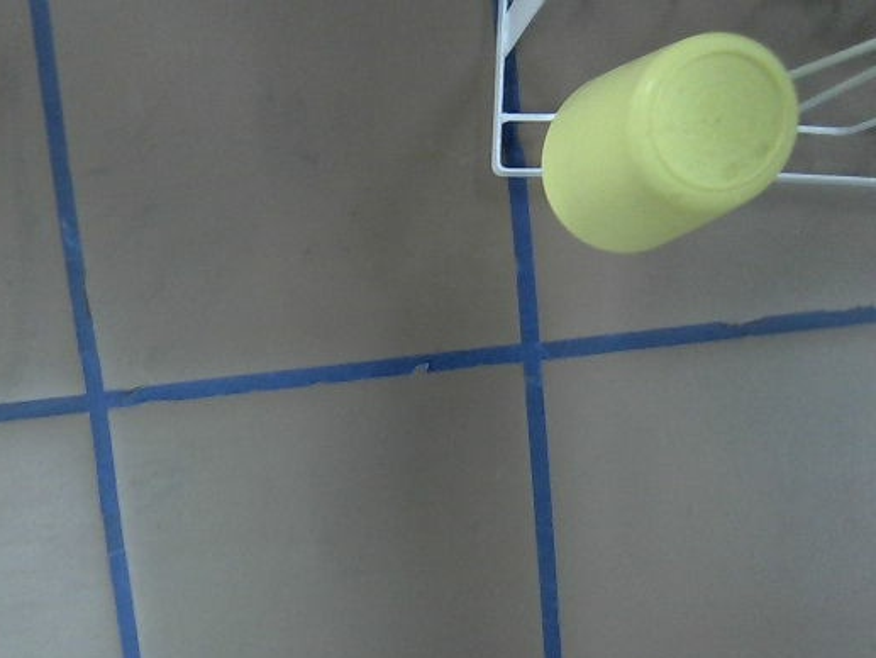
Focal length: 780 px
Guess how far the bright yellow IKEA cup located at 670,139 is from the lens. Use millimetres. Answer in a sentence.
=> I'd say 258 mm.
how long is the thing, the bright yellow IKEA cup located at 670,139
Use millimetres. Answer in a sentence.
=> I'd say 95 mm.
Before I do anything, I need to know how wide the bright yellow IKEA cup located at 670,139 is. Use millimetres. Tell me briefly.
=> 62 mm or so.
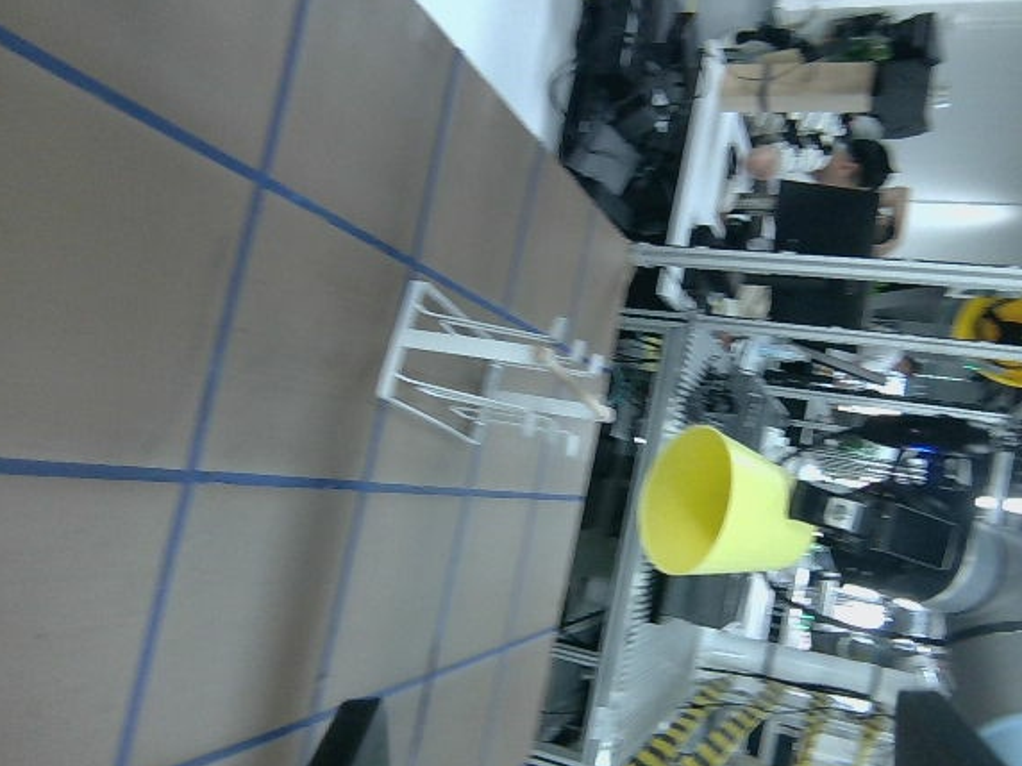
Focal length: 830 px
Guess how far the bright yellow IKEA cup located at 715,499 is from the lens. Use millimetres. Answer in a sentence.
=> I'd say 532 mm.
